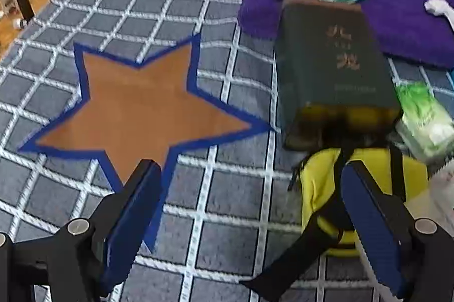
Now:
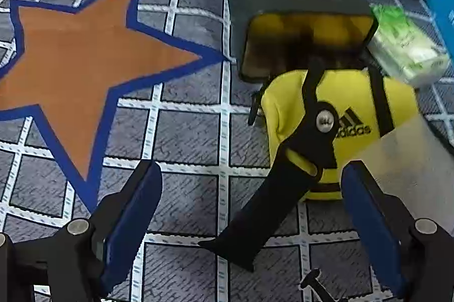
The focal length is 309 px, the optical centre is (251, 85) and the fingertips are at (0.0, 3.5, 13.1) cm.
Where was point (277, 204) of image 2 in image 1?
[303, 254]
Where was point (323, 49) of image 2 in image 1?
[356, 131]
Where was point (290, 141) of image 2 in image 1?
[321, 210]
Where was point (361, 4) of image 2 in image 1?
[392, 94]
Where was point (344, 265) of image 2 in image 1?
out of view
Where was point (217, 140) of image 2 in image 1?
[260, 199]
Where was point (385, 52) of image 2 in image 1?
[408, 132]
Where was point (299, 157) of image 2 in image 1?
[326, 222]
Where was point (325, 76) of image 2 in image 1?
[355, 153]
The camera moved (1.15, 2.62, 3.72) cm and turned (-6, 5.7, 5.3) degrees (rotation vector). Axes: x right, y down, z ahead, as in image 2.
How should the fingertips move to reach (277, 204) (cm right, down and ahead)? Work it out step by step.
Match in image 1: (303, 254)
Lens distortion: too large to triangulate
Depth by eye: about 13.4 cm
Right of the camera: about 1.2 cm
Down from the camera: about 5.5 cm
Offset = (right, down, depth) - fingertips = (1.2, 5.5, 13.4) - (0.0, 3.5, 13.1) = (1.2, 2.0, 0.3) cm
Is that point where the fingertips would close? no
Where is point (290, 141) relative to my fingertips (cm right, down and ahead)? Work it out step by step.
Match in image 1: (321, 210)
Lens distortion: too large to triangulate
Depth by eye: about 13.8 cm
Right of the camera = (x - centre x) * depth / focal length = (290 - 251) * 13.8 / 309 = 1.7 cm
Down from the camera = (y - centre y) * depth / focal length = (141 - 85) * 13.8 / 309 = 2.5 cm
Offset = (right, down, depth) - fingertips = (1.7, 2.5, 13.8) - (0.0, 3.5, 13.1) = (1.7, -1.0, 0.7) cm
Is that point where the fingertips would close? maybe
